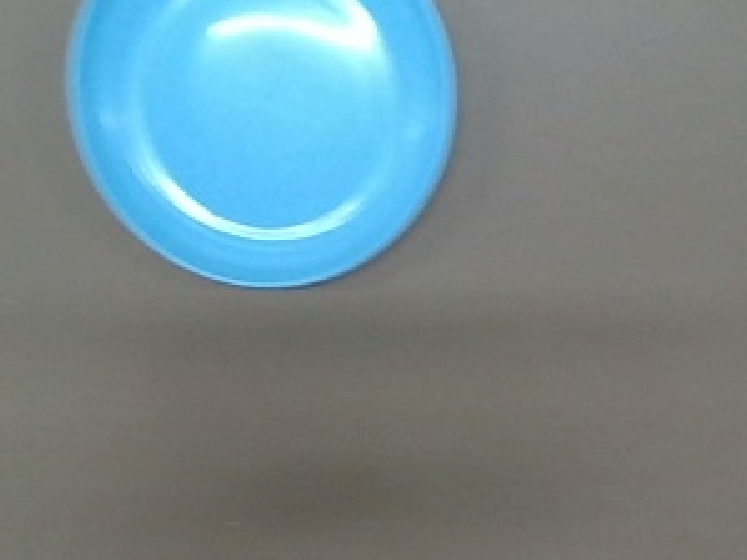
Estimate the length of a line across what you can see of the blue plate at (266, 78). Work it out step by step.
Actual size ≈ 20.0 cm
Edges: (68, 90), (453, 90)
Size in the image = 453 − 68 = 385 px
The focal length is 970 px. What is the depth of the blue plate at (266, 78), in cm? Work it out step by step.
Distance = focal length × actual size ÷ size in the image = 970 × 20.0 ÷ 385 = 50.4 cm
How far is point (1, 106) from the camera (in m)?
0.523
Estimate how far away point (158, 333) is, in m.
0.559
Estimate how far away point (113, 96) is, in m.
0.509
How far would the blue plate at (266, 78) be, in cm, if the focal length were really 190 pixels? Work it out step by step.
Distance = focal length × actual size ÷ size in the image = 190 × 20.0 ÷ 385 = 9.9 cm
